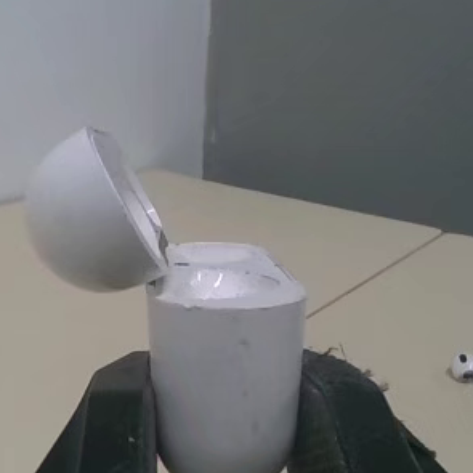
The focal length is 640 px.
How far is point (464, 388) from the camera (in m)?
0.342
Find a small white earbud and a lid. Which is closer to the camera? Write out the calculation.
Small white earbud: pixel (465, 367), depth ≈ 34.4 cm
Lid: pixel (92, 218), depth ≈ 7.5 cm
Compare the depths: 7.5 < 34.4
Closer: lid
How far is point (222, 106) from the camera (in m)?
0.843
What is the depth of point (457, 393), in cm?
33.9
